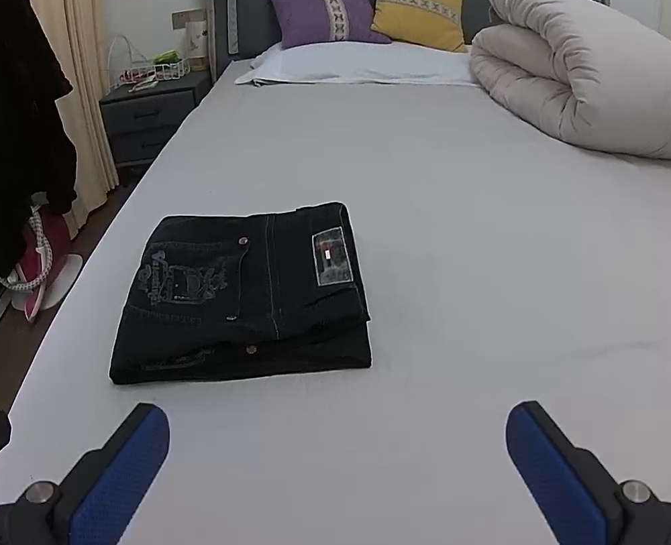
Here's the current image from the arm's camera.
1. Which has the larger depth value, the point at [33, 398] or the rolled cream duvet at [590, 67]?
The rolled cream duvet at [590, 67]
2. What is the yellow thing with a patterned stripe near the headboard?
A cushion
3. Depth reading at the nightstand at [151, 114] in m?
About 1.622 m
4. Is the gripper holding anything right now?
No, the gripper is open and there is nothing between its fingers.
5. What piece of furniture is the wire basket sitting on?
The wire basket is on the dark grey nightstand beside the bed.
